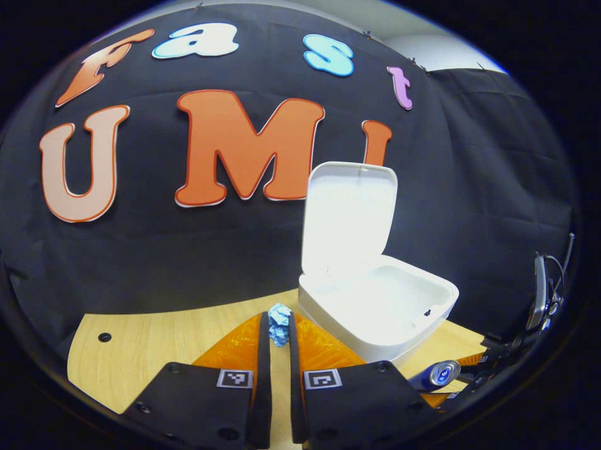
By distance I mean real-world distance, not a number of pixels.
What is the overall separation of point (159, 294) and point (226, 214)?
0.317 m

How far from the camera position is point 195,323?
1.508 feet

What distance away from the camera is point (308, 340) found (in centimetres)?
9.6

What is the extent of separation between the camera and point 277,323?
125 millimetres

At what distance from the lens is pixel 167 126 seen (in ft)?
0.997

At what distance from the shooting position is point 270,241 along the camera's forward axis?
0.530 metres

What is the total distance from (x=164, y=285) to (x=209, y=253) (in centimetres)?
16.9

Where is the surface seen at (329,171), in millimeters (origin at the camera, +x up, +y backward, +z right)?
(84, -268, 42)

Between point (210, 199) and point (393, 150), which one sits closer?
point (210, 199)

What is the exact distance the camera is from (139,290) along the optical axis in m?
0.375

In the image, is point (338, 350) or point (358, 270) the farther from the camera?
point (358, 270)

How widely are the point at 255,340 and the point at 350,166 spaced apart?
0.273 metres

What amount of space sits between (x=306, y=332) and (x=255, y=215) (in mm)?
408

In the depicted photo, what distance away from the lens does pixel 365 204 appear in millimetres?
324

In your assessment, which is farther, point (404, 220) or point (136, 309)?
point (404, 220)

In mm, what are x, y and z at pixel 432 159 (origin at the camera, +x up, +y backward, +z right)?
(354, -766, 649)

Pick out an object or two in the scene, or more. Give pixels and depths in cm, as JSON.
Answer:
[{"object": "crumpled paper", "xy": [279, 324], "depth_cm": 12.4}]

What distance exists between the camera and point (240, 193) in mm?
445
